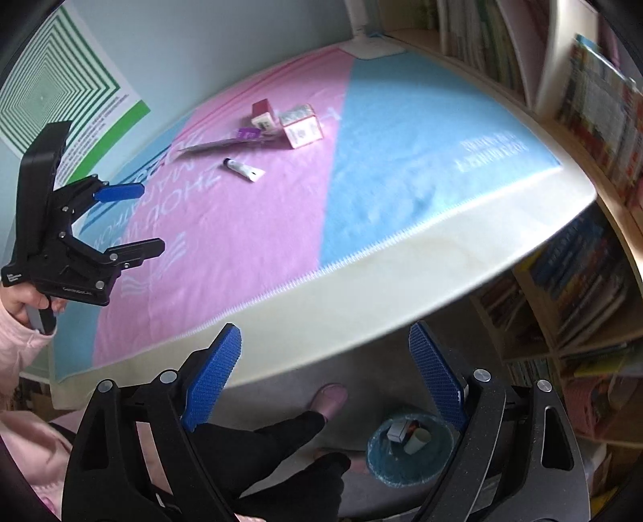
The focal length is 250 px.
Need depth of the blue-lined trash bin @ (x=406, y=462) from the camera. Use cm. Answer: 55.1 cm
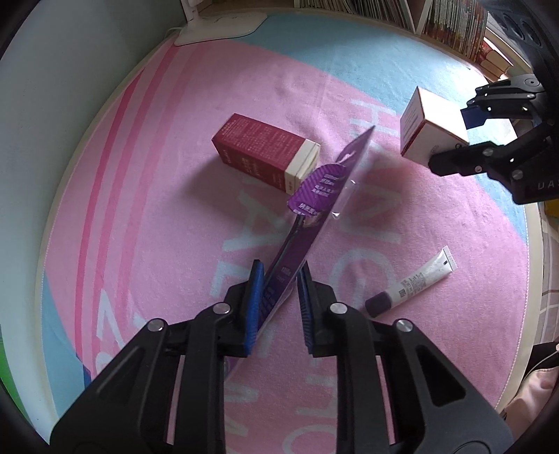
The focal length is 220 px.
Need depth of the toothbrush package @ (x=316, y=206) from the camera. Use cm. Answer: 11.5 cm
